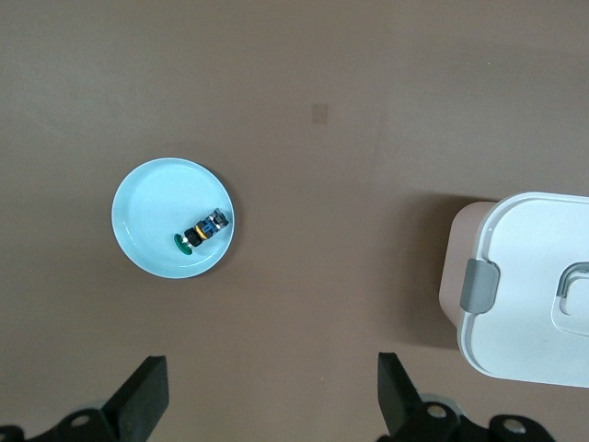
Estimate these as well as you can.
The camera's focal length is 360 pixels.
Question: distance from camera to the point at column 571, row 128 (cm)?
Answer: about 54.5 cm

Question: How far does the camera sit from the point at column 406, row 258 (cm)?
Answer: about 57.3 cm

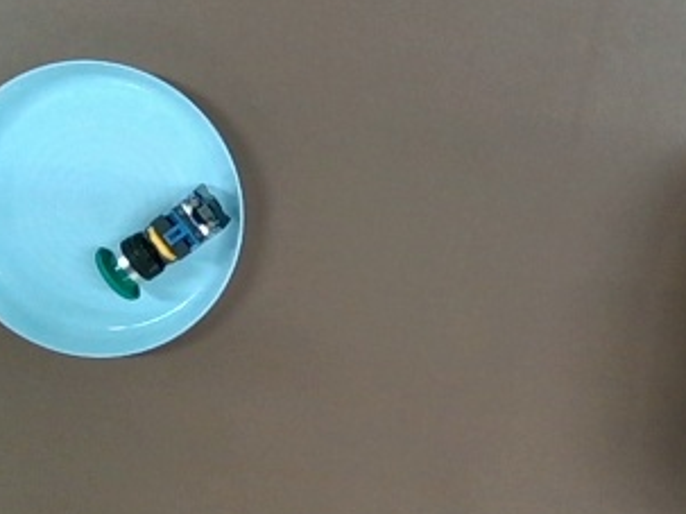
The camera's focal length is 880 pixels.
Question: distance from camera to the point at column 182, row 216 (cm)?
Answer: about 53.3 cm

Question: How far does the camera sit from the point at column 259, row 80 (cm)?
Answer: about 54.7 cm

